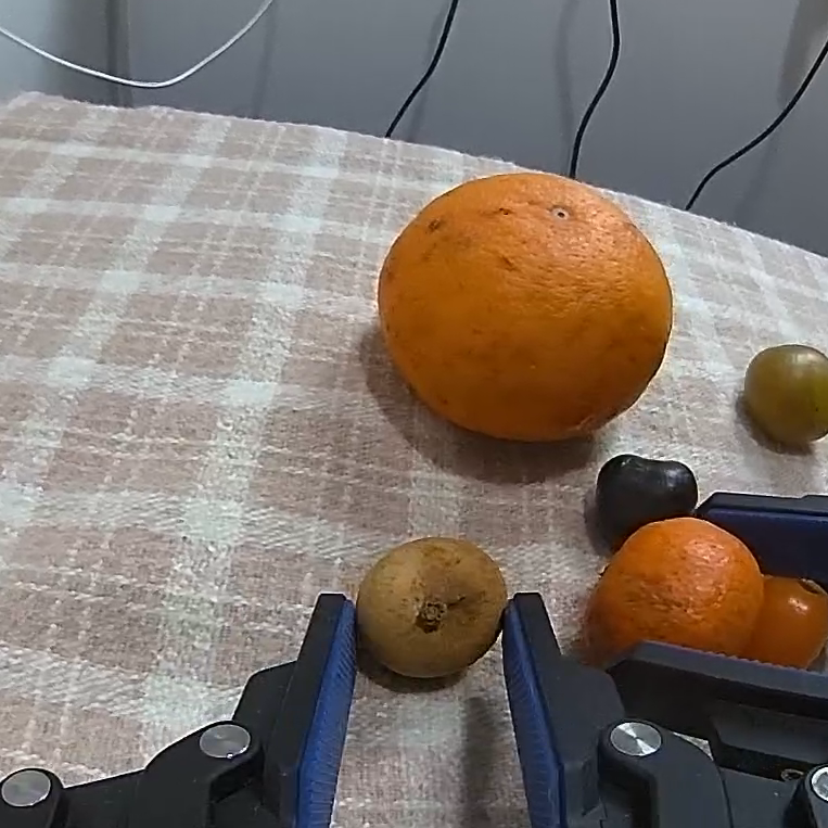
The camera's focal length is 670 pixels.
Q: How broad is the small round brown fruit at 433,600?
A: 2.6 cm
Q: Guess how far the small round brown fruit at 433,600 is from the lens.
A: 11.3 cm
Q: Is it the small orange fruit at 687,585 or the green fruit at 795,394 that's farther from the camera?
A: the green fruit
